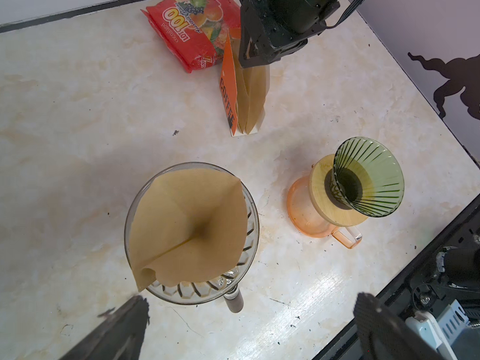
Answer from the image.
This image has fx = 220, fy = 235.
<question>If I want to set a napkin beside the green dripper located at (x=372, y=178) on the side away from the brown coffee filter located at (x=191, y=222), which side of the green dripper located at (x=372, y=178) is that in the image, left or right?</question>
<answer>Right.</answer>
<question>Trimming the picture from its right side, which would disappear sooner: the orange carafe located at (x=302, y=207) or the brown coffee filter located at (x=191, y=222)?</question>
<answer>The orange carafe.</answer>
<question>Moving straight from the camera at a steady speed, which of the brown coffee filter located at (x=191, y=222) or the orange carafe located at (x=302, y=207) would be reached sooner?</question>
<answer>The brown coffee filter.</answer>
